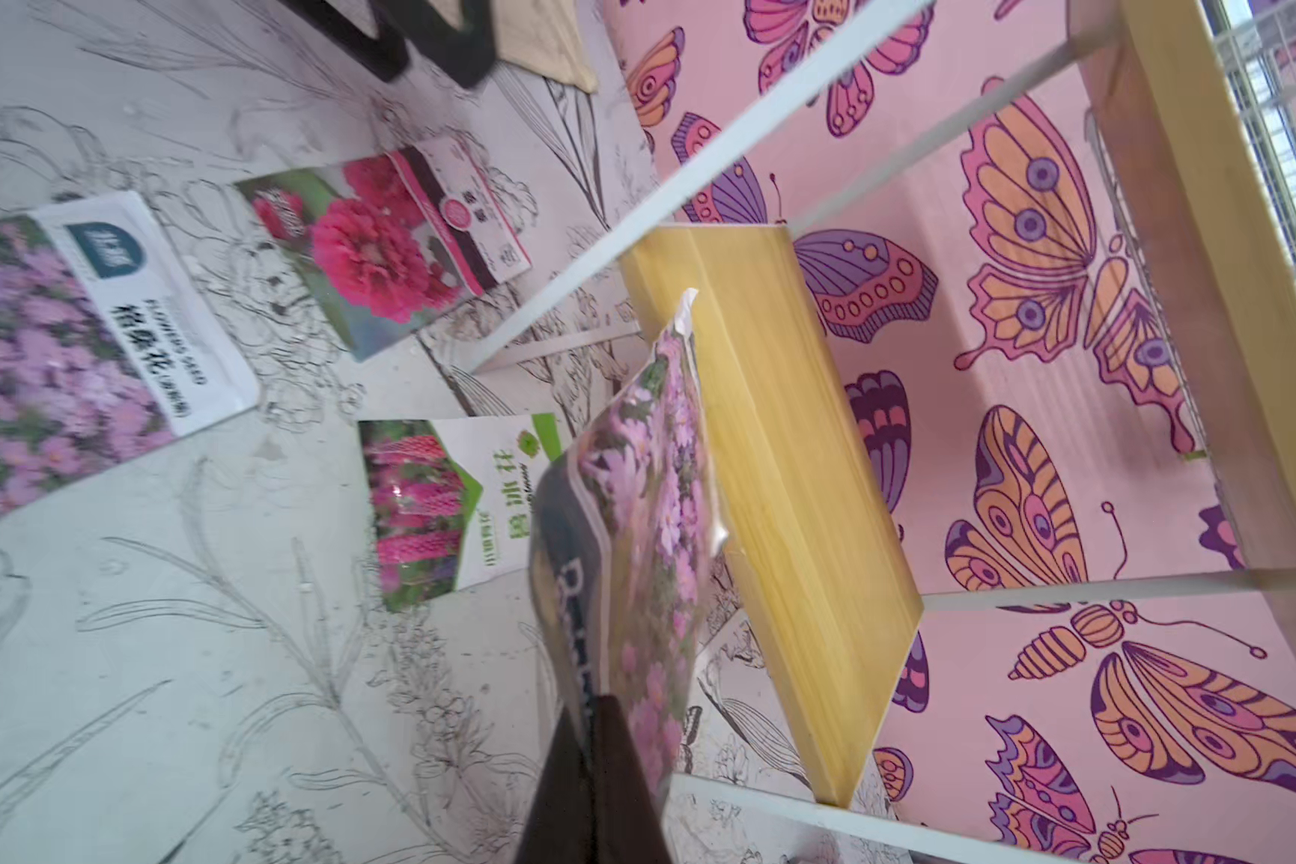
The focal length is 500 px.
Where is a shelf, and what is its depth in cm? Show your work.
Location: (778, 466)
Opposite edges: (693, 225), (879, 727)
Apparent span = sqrt((879 - 693)^2 + (727 - 225)^2) = 535 px
Actual span ≈ 28.5 cm
Distance from the camera = focal length * actual span / apparent span = 500 * 28.5 / 535 = 26.6 cm
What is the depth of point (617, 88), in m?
0.57
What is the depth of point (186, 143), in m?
0.27
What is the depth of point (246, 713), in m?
0.23
